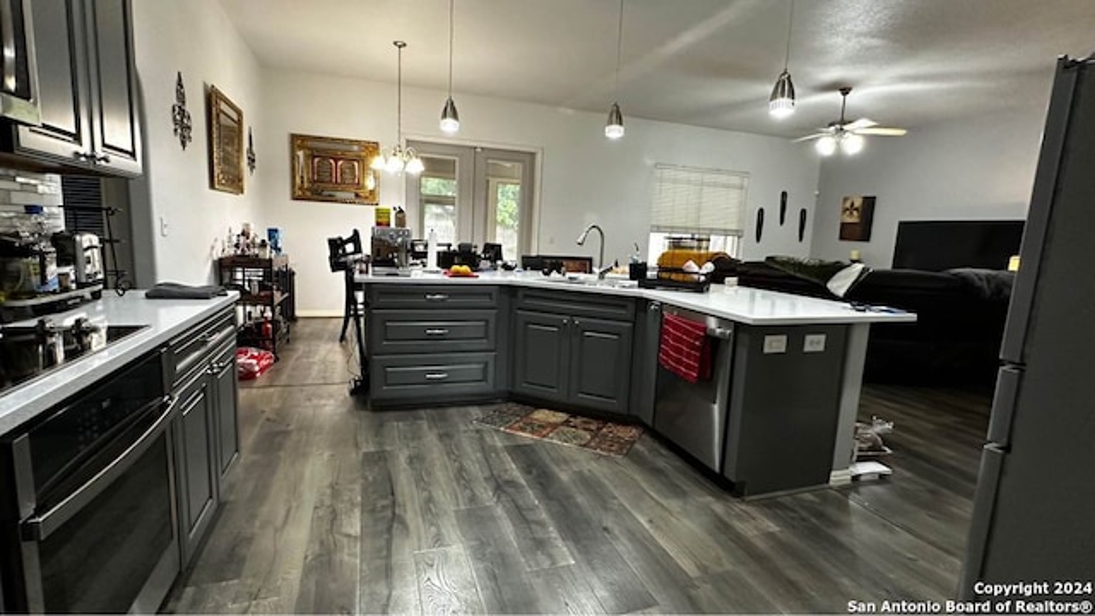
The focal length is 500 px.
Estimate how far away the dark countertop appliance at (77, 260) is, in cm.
180.7
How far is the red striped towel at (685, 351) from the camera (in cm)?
254.7
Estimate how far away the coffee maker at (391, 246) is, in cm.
350.4
